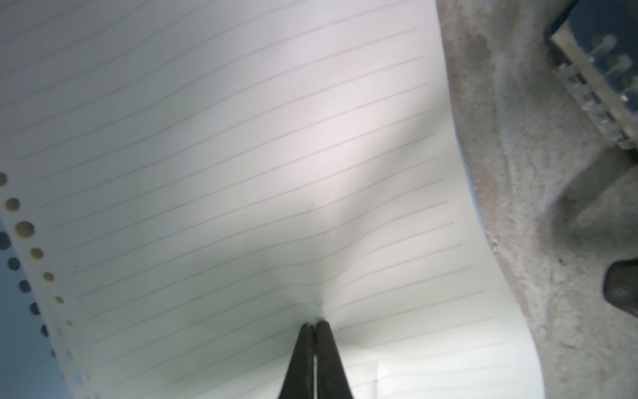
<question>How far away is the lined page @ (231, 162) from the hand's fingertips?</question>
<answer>~7.2cm</answer>
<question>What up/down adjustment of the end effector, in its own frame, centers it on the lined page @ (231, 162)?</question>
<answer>up 6.3cm</answer>
